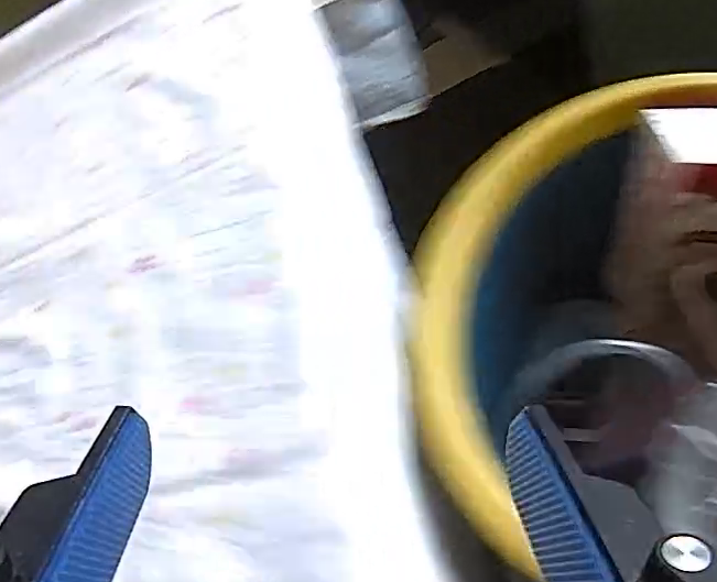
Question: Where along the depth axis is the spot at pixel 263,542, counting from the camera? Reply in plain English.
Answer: About 0.163 m.

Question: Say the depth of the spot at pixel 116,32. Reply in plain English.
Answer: 0.389 m or so.

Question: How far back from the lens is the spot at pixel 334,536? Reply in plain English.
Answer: It's about 0.159 m away.

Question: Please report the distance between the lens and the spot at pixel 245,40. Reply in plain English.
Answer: 0.323 m from the camera.

